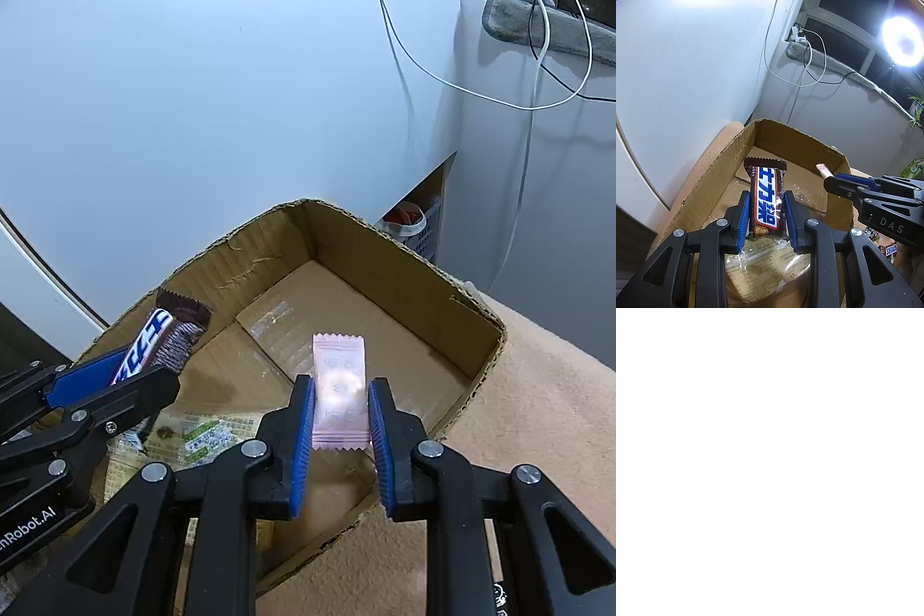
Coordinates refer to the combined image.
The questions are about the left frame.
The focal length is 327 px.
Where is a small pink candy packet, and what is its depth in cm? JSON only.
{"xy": [338, 391], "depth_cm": 12.4}
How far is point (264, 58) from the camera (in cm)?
20.4
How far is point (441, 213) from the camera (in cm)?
71.3
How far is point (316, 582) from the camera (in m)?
0.130
